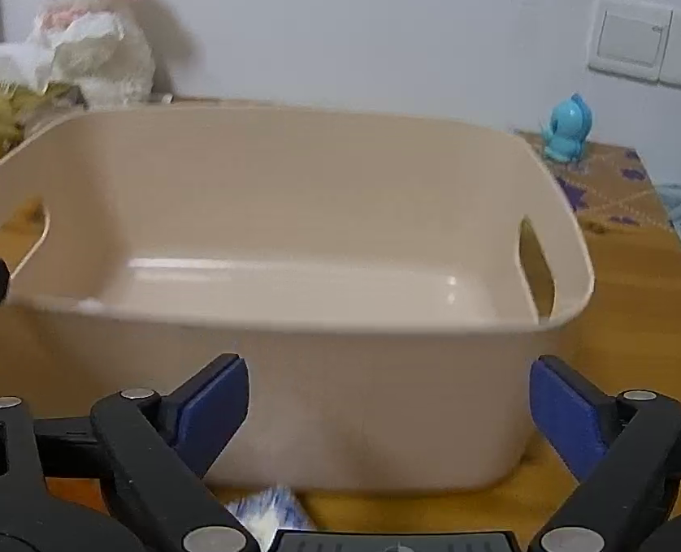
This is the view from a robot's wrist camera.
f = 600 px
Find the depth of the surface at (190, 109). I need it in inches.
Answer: 14.6 in.
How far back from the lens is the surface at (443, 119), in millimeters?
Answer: 364 mm.
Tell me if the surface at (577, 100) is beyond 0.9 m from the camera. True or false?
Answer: False.
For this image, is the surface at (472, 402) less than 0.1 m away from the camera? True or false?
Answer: False.
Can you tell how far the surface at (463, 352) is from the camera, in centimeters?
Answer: 21.0 cm.
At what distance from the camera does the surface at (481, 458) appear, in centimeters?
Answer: 25.5 cm.
